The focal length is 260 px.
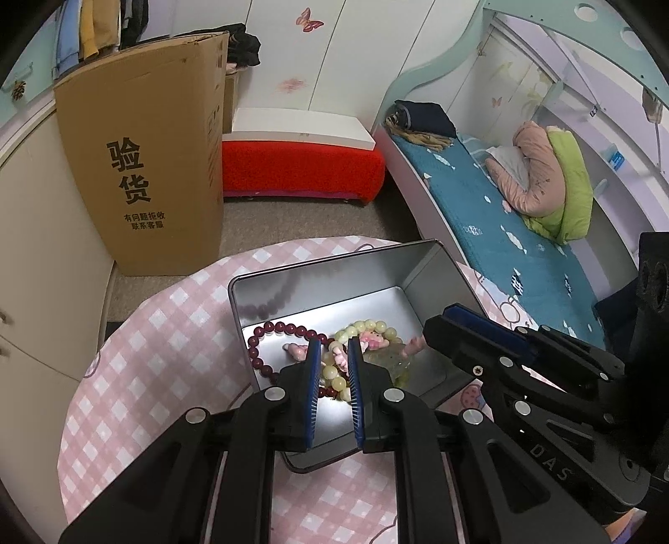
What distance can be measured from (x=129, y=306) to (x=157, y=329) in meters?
0.920

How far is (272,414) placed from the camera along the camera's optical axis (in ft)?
0.234

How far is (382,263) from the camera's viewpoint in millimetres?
171

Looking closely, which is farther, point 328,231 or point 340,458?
point 328,231

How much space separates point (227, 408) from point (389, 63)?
58.07 inches

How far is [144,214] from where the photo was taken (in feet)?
2.035

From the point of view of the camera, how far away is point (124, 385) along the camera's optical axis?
4.87 inches

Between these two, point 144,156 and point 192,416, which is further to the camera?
point 144,156

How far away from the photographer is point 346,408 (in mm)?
163

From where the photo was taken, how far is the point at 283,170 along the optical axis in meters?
1.045

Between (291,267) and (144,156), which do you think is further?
(144,156)

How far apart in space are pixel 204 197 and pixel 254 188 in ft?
1.488

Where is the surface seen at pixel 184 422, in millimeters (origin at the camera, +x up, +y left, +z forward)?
(-44, 47, 61)

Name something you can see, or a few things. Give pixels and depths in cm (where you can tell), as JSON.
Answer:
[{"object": "pink-and-white checked desk", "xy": [159, 343], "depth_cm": 14.9}, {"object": "pale yellow bead bracelet", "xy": [372, 324]}, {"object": "dark red bead bracelet", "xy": [268, 331]}, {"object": "silver tin", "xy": [431, 276], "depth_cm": 18.9}]

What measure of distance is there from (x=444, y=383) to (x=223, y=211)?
3.701 ft

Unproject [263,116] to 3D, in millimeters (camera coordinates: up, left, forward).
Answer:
(765, 338, 995)

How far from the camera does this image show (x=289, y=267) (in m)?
0.130

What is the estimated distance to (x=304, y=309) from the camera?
0.188 metres
